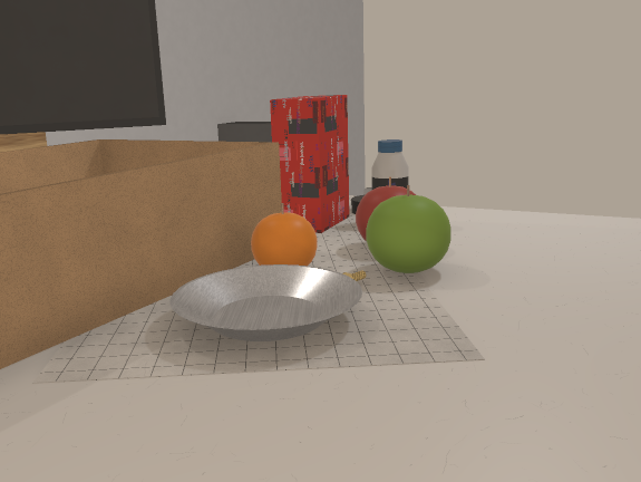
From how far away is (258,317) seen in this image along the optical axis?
488 millimetres

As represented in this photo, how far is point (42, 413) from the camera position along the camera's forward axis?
1.173ft

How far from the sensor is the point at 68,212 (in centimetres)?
45.1

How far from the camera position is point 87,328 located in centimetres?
47.7

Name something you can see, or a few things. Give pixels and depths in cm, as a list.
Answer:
- box (313, 156): 74.5 cm
- plate (266, 300): 52.5 cm

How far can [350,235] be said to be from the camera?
75.0 cm

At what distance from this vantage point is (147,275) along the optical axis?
0.528m

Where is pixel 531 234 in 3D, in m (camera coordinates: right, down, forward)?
(0.243, -0.007, 0.732)

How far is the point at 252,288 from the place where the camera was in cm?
54.3

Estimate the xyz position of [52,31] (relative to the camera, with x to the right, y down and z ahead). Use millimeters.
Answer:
(-367, -287, 820)

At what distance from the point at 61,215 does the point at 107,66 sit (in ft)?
1.547

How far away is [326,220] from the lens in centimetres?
77.6

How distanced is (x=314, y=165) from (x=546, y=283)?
12.06 inches

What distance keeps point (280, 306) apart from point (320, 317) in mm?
45

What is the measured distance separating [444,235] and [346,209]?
0.909ft
